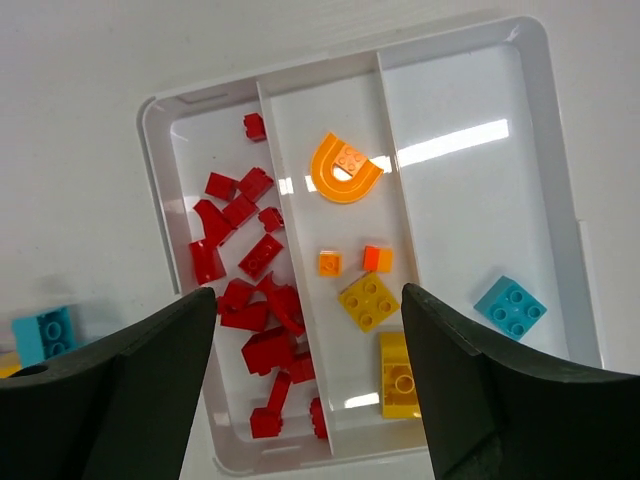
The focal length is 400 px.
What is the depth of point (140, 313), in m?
0.315
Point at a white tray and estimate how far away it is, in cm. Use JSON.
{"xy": [452, 110], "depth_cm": 27.7}
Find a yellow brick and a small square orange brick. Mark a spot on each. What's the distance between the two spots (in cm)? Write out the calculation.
Yellow brick: at (367, 300), depth ≈ 27.2 cm
Small square orange brick: at (330, 260), depth ≈ 28.2 cm
Gap in the image plane ≈ 3.7 cm
Depth gap = 28.2 - 27.2 = 1.0 cm
Straight-line distance = √(gap in the image plane² + depth gap²) = √(3.7² + 1.0²) = 3.8 cm
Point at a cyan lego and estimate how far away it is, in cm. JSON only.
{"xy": [512, 309], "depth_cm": 26.6}
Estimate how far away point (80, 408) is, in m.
0.066
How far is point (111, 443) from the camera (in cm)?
7.6
